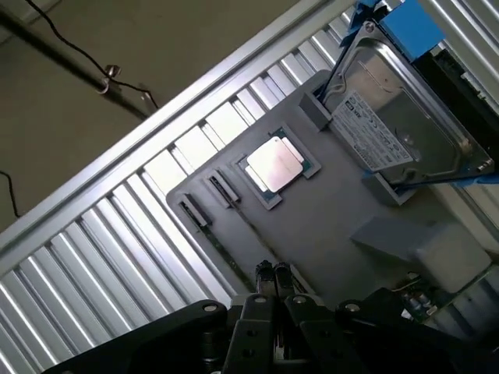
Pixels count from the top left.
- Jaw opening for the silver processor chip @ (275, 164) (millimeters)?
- 49 mm
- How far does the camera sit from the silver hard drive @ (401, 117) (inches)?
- 6.9 in
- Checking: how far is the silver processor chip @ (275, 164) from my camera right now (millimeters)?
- 282 mm
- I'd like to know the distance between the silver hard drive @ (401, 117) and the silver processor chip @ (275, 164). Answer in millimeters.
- 125 mm
